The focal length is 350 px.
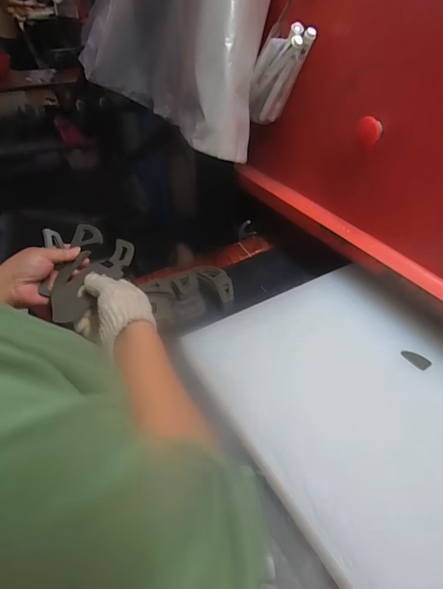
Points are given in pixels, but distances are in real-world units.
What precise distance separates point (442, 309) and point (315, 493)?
0.312m

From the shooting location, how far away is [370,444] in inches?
19.76

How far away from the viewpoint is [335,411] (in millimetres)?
536

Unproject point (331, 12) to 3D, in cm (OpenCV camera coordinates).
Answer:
(15.2, -38.9, 50.9)

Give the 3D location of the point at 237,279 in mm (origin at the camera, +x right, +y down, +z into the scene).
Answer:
(31, -28, 695)

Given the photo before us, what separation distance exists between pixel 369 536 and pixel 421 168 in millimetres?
523

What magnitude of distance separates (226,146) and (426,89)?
268mm

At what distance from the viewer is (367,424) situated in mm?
511

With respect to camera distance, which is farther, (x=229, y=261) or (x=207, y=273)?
(x=229, y=261)

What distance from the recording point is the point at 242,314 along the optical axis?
22.93 inches

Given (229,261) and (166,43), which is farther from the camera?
(229,261)

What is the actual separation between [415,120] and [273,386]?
0.435m

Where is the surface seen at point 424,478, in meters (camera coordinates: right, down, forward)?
(0.261, 0.238, 0.454)

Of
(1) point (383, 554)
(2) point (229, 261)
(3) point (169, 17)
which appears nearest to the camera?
(1) point (383, 554)

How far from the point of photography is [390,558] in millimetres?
445

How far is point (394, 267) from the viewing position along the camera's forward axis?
20.63 inches

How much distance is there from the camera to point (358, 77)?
0.512m

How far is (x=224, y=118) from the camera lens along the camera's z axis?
51.5 centimetres

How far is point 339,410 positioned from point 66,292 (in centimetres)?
43.1

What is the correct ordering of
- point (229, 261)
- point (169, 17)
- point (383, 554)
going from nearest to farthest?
point (383, 554), point (169, 17), point (229, 261)

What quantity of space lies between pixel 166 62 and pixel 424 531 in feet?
2.544

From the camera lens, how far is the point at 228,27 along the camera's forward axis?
0.472m

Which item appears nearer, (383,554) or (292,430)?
(383,554)
